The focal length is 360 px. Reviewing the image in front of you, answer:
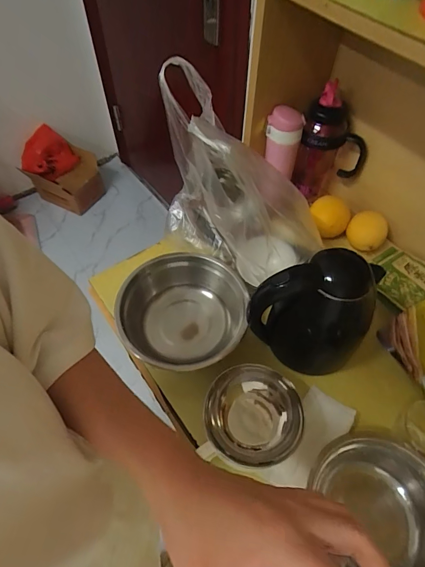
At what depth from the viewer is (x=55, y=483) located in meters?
0.261

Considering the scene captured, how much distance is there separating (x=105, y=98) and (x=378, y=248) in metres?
1.943

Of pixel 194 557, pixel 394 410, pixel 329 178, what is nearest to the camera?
pixel 194 557

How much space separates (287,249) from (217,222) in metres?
0.232

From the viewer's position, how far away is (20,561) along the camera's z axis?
0.221 meters

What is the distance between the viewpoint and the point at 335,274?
51.9 cm

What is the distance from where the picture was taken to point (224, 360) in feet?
2.183

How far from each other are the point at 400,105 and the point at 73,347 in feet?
2.702

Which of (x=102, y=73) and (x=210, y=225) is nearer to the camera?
(x=210, y=225)

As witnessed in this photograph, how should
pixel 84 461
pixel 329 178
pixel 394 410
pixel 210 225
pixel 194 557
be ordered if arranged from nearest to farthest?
pixel 194 557 → pixel 84 461 → pixel 394 410 → pixel 210 225 → pixel 329 178

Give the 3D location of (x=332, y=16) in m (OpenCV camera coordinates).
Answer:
(0.156, -0.347, 0.471)

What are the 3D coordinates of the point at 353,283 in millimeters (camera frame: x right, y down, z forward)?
(200, 0, 513)

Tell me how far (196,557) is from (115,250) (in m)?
1.962

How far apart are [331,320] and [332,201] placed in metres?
0.314

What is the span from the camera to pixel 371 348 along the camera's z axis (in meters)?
0.685

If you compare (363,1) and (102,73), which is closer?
(363,1)

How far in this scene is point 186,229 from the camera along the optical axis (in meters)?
0.709

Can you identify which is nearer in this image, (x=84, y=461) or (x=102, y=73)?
(x=84, y=461)

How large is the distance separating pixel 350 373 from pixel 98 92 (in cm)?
214.9

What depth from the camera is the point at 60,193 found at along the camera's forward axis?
1.925 meters

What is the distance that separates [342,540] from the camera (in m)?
0.224

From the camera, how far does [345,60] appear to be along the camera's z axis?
2.294 ft

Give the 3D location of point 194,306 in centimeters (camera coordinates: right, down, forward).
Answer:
(-3.6, 4.7, 73.2)
